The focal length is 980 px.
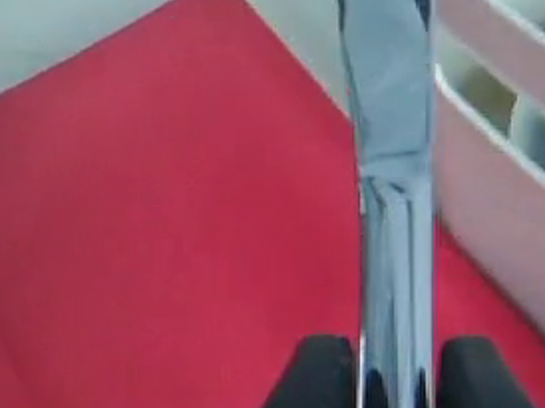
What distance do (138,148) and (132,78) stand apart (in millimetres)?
40

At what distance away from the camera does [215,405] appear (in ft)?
1.046

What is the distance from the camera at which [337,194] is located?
359 mm

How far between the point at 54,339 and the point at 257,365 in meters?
0.071

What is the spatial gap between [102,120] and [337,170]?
0.102m

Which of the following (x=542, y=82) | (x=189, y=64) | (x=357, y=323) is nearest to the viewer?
(x=542, y=82)

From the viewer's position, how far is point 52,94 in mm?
419

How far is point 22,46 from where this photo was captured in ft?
1.508

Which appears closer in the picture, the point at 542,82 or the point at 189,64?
the point at 542,82

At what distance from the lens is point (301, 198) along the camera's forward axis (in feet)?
1.182

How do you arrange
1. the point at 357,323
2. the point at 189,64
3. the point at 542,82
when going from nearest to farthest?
the point at 542,82 < the point at 357,323 < the point at 189,64

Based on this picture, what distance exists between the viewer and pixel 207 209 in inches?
14.42

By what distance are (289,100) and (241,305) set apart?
9.3cm

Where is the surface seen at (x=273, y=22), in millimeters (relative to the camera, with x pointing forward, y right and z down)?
(443, 0, -82)

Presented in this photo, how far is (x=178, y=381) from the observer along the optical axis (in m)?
0.327

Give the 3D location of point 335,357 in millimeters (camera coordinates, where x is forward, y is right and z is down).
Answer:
(110, 7, 17)

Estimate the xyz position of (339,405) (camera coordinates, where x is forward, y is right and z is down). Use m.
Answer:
(0.099, 0.007, 0.020)

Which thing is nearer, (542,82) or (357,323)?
(542,82)

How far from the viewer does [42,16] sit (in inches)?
18.53

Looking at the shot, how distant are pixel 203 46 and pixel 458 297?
16.8 centimetres

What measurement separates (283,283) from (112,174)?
0.087 metres

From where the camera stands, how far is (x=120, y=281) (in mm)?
354
